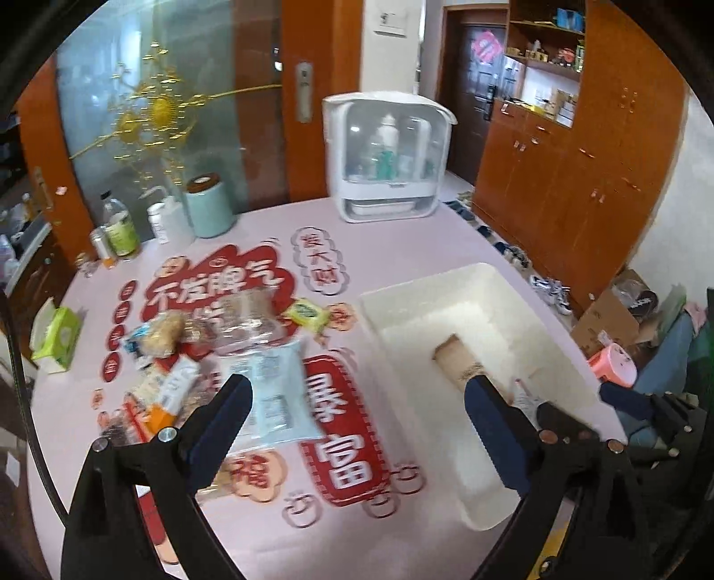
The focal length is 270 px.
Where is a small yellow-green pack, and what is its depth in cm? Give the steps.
Location: (308, 312)
Endpoints: (291, 305), (327, 325)
Apparent size = √((327 − 291)² + (325 − 305)²) = 41 px
Actual size ≈ 6.5 cm
Depth = focal length × actual size ÷ apparent size = 270 × 6.5 ÷ 41 = 42.8 cm
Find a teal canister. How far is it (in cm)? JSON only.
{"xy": [210, 205], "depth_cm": 51.4}
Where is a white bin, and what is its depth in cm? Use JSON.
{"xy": [429, 286], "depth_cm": 38.3}
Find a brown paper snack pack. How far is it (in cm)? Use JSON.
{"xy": [460, 362], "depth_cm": 36.5}
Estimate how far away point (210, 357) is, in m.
0.367
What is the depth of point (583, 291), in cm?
129.8
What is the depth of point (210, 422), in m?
0.077
